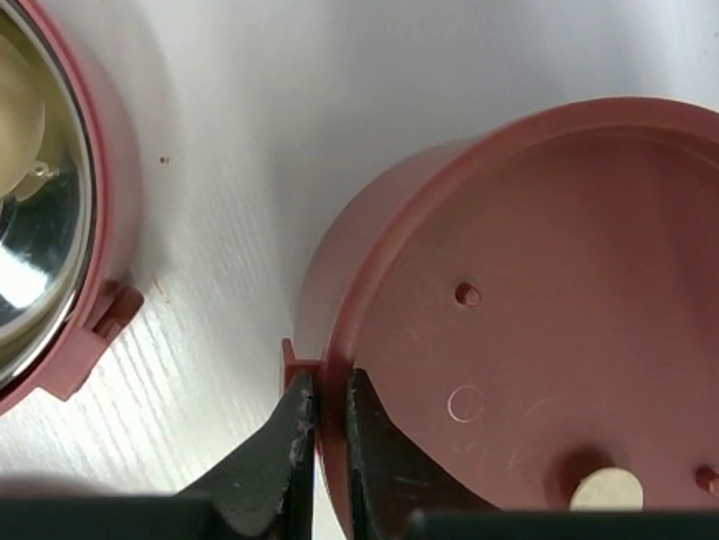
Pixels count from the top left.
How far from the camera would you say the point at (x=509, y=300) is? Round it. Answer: approximately 16 cm
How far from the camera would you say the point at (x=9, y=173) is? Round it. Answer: approximately 19 cm
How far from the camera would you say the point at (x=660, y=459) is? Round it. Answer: approximately 17 cm
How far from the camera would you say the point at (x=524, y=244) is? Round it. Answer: approximately 16 cm
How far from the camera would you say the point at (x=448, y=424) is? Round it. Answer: approximately 16 cm
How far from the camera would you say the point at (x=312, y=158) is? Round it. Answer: approximately 24 cm
